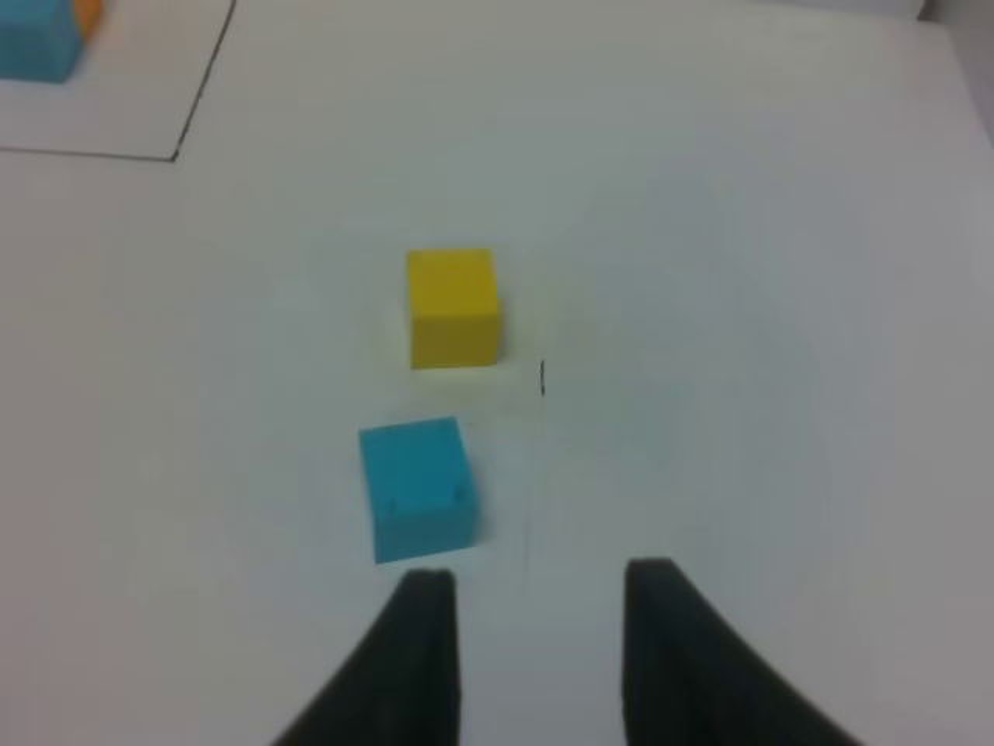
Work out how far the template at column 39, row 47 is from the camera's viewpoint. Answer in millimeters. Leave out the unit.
538
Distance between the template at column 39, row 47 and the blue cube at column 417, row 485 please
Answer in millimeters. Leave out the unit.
365
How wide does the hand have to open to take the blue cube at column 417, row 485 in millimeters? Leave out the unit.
41
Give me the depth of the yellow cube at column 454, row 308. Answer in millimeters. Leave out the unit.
420
